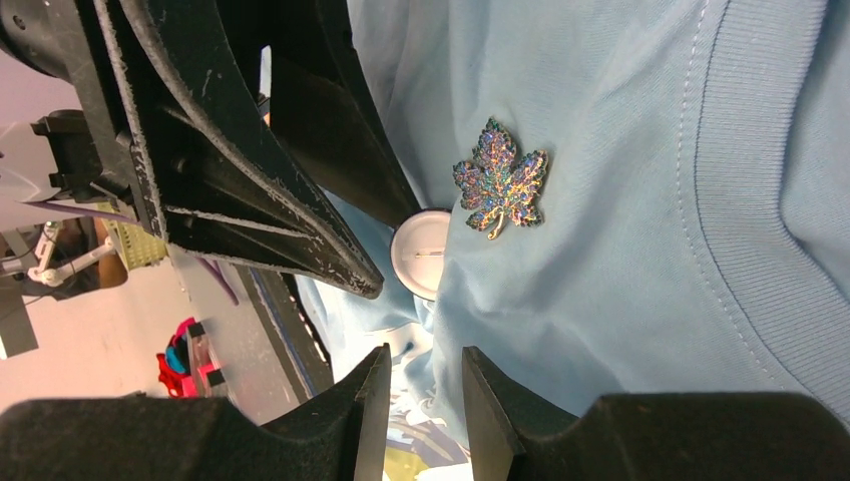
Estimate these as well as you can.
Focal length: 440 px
With x right, y up, z backward as the camera axes, give the position of the white round disc relative to the gripper's fingertips in centimeters.
Answer: (-0.4, 3.6, -3.4)
Give me the signed offset of the small glittery brooch from the camera along each of the axes x right, y up, z backward, in centimeters.
Answer: (2.4, 2.2, -15.3)
